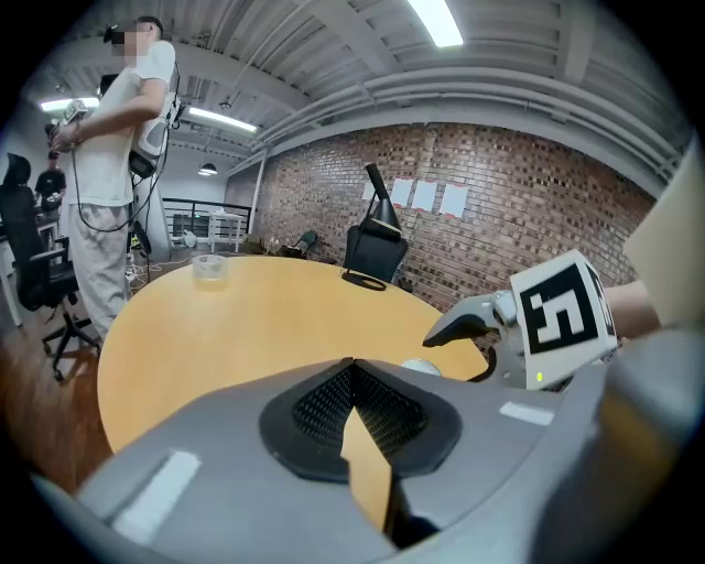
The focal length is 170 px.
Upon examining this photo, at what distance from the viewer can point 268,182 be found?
3.531 m

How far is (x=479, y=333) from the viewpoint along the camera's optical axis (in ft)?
0.575

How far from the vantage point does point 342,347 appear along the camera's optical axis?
1.057 feet

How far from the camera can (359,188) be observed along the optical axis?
1.975m

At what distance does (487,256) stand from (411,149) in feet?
4.532

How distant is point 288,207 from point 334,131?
5.330ft

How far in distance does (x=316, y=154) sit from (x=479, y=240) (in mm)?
2783

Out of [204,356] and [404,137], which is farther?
[404,137]

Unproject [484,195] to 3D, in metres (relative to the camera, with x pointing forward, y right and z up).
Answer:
(1.163, 1.186, 0.754)

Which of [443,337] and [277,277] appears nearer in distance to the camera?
[443,337]

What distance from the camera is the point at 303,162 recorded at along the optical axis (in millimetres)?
2680

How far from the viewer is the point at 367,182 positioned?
189.7 centimetres

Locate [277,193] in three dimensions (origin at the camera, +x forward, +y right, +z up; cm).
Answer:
(327.0, -165.4, 191.7)

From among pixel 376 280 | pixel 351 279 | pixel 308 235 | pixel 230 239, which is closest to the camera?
pixel 351 279

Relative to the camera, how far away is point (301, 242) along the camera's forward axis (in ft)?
8.372

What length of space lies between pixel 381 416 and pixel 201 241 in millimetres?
4482

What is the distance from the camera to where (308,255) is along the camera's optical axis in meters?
2.674

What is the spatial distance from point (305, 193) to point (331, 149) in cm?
85.0

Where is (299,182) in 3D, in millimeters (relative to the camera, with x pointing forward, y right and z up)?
(2774, -982, 1821)

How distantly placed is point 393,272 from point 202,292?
1.257 meters

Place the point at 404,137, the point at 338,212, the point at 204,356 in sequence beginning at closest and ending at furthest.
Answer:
the point at 204,356 < the point at 404,137 < the point at 338,212

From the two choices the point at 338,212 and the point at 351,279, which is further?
the point at 338,212

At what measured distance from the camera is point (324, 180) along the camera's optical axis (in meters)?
2.362
